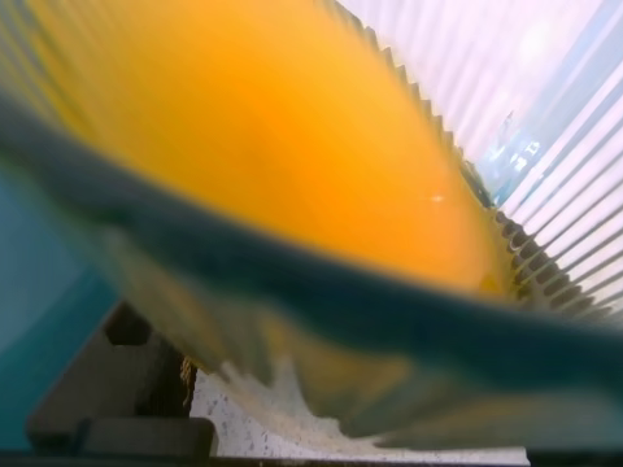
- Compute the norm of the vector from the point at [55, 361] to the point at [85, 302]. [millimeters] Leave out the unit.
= 27
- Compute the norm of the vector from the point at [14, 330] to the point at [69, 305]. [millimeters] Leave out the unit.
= 22
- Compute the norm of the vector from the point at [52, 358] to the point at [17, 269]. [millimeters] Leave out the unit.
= 42
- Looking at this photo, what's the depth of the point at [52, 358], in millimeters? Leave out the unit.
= 173
